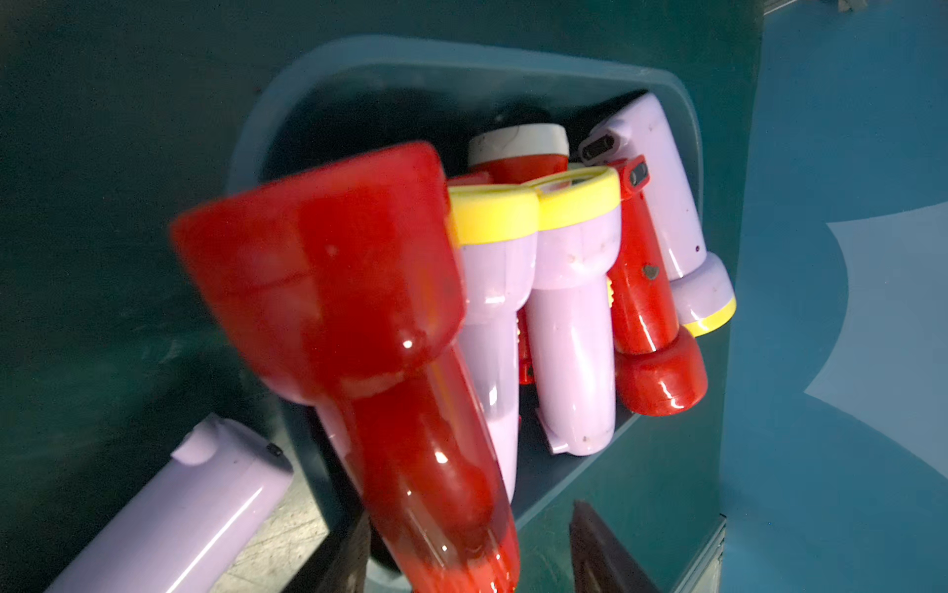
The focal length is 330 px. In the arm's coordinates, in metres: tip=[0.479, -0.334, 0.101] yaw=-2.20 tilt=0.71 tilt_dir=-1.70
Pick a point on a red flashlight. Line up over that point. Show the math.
Red flashlight: pixel (358, 308)
Going straight down, the gripper lands at: (469, 498)
Gap right in the picture ~ -0.031 m
Gap up in the picture ~ 0.055 m
Picture right, in the arm's axes = (cos(yaw), sin(yaw)) = (cos(-2.20), sin(-2.20)) = (-0.589, -0.808)
Picture up, in the arm's axes = (-sin(yaw), cos(yaw)) = (0.808, -0.589)
Move = gap right * picture right + gap up * picture up = -0.031 * (-0.589, -0.808) + 0.055 * (0.808, -0.589) = (0.063, -0.007) m
New position = tip + move = (0.479, -0.334) + (0.063, -0.007) = (0.542, -0.341) m
Length of the move = sqrt(0.063**2 + (-0.007)**2) = 0.063 m
Already lined up (within 0.02 m)? 0.063 >= 0.02, so no
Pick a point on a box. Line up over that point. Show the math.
Box: pixel (688, 118)
Going straight down, the gripper lands at: (469, 498)
Gap right in the picture ~ 0.157 m
Gap up in the picture ~ 0.131 m
Picture right, in the arm's axes = (cos(yaw), sin(yaw)) = (cos(-2.20), sin(-2.20)) = (-0.589, -0.808)
Picture up, in the arm's axes = (-sin(yaw), cos(yaw)) = (0.808, -0.589)
Move = gap right * picture right + gap up * picture up = 0.157 * (-0.589, -0.808) + 0.131 * (0.808, -0.589) = (0.013, -0.204) m
New position = tip + move = (0.479, -0.334) + (0.013, -0.204) = (0.492, -0.538) m
Length of the move = sqrt(0.013**2 + (-0.204)**2) = 0.204 m
Already lined up (within 0.02 m)? 0.204 >= 0.02, so no
